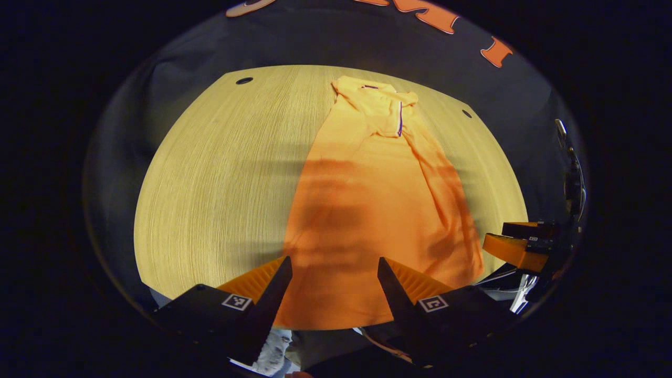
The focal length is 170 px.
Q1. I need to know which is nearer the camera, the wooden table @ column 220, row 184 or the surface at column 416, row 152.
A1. The wooden table @ column 220, row 184

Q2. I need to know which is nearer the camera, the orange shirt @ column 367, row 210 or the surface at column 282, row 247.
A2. The surface at column 282, row 247

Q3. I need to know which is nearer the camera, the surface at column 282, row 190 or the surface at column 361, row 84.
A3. The surface at column 282, row 190

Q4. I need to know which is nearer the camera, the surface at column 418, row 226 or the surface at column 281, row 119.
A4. The surface at column 418, row 226

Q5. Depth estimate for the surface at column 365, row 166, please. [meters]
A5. 0.273 metres

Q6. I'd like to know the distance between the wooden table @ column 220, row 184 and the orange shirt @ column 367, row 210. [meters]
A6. 0.239 metres

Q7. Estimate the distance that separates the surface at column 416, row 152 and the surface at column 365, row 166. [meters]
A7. 0.124 metres

